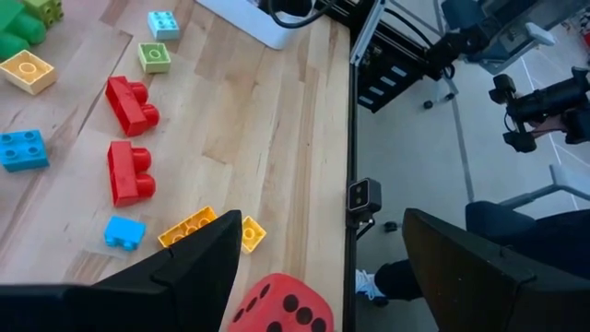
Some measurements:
The translation of the red block @ (138, 115) that puts it where the blue block @ (23, 155) is, in camera coordinates, is 3.1 inches left, 1.9 inches down and 2.2 inches back.
Moving the red block @ (138, 115) over to the yellow block @ (29, 72) requires a horizontal shift in the frame to the left.
The way the yellow block @ (29, 72) must go, vertically in the frame, to land at the blue block @ (23, 155) is down.
